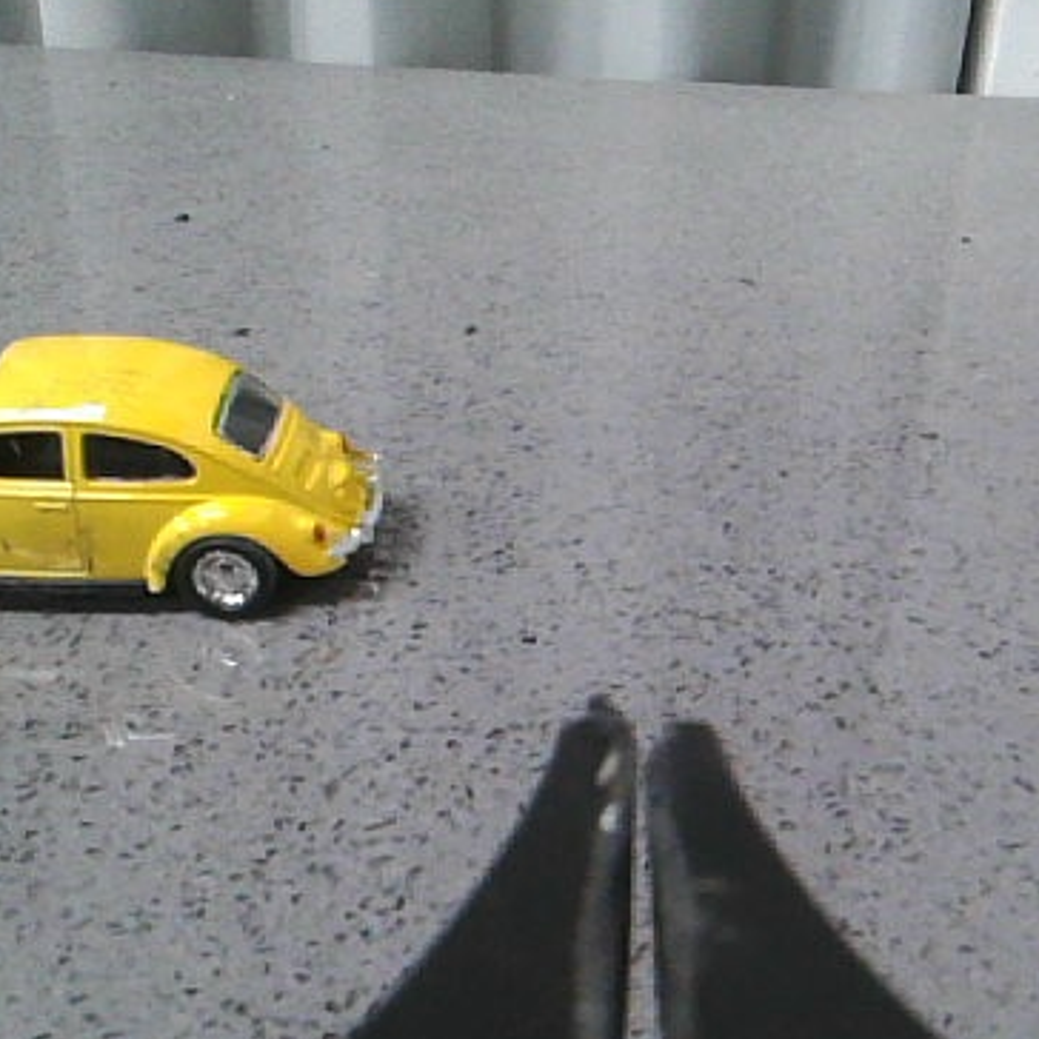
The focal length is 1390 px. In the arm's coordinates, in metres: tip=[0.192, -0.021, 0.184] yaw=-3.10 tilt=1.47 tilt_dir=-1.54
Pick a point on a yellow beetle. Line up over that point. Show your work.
Yellow beetle: pixel (101, 458)
Where the gripper would land: below the picture
Gap right in the picture ≈ -0.093 m
Gap up in the picture ≈ 0.131 m
Picture right, in the arm's axes = (cos(yaw), sin(yaw)) = (cos(-3.10), sin(-3.10)) = (-0.999, -0.042)
Picture up, in the arm's axes = (-sin(yaw), cos(yaw)) = (0.042, -0.999)
Move = gap right × picture right + gap up × picture up = -0.093 × (-0.999, -0.042) + 0.131 × (0.042, -0.999) = (0.098, -0.127) m
New position = tip + move = (0.192, -0.021) + (0.098, -0.127) = (0.290, -0.148) m
Length of the move = √(0.098² + (-0.127)²) = 0.160 m
Already lined up (within 0.02 m)? 0.160 ≥ 0.02, so no
